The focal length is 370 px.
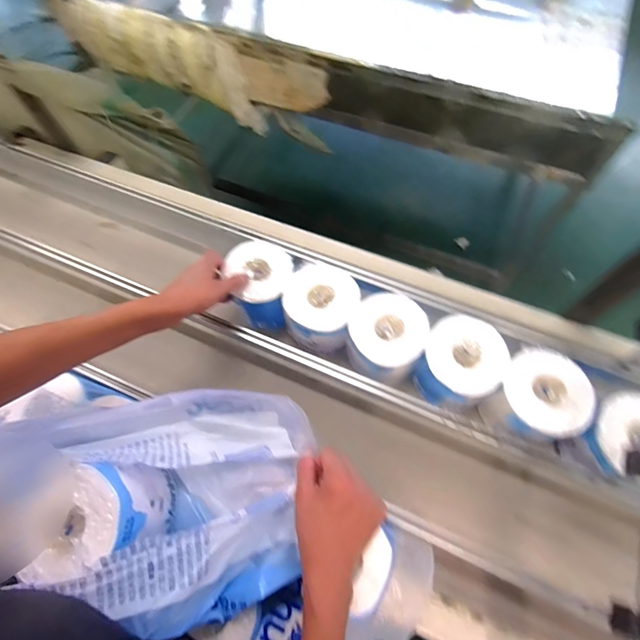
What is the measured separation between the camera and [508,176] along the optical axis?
6.562ft

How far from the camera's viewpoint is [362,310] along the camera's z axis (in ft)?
1.835

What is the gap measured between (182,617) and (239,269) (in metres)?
0.434

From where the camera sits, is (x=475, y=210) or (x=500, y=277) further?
(x=475, y=210)

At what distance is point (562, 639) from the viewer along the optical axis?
468mm

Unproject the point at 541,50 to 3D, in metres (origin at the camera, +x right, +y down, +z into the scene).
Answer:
(0.850, -1.033, 1.434)

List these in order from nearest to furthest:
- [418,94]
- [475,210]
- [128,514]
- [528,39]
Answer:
[128,514]
[418,94]
[528,39]
[475,210]

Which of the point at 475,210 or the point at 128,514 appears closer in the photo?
the point at 128,514

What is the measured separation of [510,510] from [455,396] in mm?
168

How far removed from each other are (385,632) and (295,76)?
134.0cm

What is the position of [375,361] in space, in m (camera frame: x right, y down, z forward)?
(0.079, 0.059, 0.533)

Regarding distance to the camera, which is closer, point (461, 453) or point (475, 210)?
point (461, 453)

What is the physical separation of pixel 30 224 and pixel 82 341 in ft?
2.117

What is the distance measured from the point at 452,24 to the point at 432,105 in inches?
40.29

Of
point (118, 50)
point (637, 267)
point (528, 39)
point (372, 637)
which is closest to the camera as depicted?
point (372, 637)

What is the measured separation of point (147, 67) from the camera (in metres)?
1.327

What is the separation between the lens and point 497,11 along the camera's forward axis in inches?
61.68

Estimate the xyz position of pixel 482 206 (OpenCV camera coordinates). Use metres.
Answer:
(0.940, -0.657, 2.162)

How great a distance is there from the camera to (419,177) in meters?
2.286

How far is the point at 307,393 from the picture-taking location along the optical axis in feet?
2.136

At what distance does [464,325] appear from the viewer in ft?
1.769

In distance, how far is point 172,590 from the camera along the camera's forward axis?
0.349 metres

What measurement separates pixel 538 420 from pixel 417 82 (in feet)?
3.092
